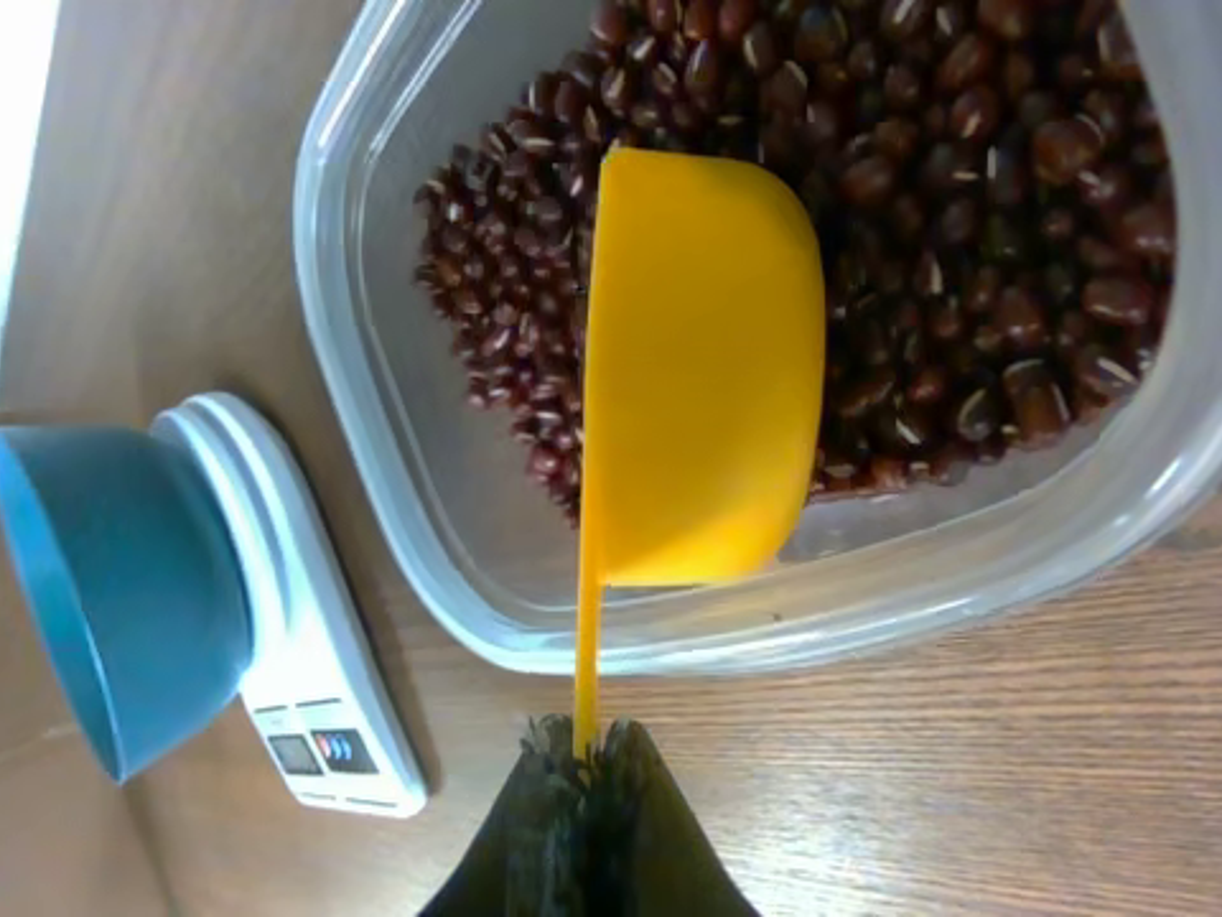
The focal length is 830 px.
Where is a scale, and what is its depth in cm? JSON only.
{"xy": [309, 689], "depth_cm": 39.2}
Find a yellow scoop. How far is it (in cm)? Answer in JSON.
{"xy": [703, 357], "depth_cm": 10.5}
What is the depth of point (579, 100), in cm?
14.7
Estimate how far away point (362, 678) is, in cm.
36.5
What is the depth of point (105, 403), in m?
0.628
